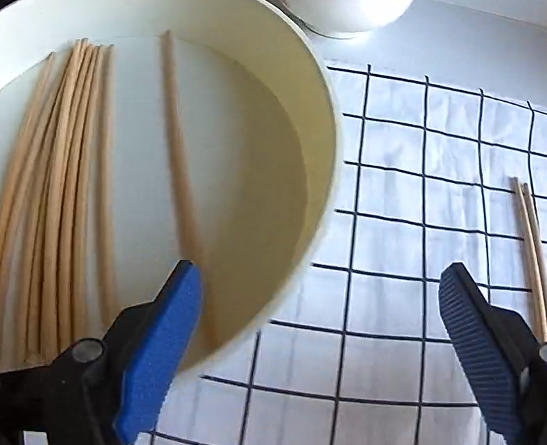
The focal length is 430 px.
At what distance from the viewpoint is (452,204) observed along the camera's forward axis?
0.28 m

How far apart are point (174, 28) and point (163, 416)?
0.27 meters

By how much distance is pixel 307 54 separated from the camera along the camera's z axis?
0.23 meters

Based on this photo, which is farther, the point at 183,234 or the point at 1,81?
the point at 1,81

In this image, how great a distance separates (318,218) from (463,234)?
0.13 meters

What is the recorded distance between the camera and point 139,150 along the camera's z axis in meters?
0.26

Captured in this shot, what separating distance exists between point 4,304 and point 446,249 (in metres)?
0.27

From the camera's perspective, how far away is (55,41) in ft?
0.94

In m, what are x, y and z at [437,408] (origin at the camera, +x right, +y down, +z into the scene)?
(0.090, 0.111, 0.216)

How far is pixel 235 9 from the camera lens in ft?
0.86

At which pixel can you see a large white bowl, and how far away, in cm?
[322, 109], 22.3 cm

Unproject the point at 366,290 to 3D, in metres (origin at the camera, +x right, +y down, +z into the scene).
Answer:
(0.055, 0.042, 0.249)

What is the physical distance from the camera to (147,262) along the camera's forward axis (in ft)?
0.74

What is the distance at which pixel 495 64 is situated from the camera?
35.5 cm

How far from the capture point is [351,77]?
1.015 ft

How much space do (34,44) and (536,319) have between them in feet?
1.37

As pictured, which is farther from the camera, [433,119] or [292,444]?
[433,119]

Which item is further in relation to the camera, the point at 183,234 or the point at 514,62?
the point at 514,62
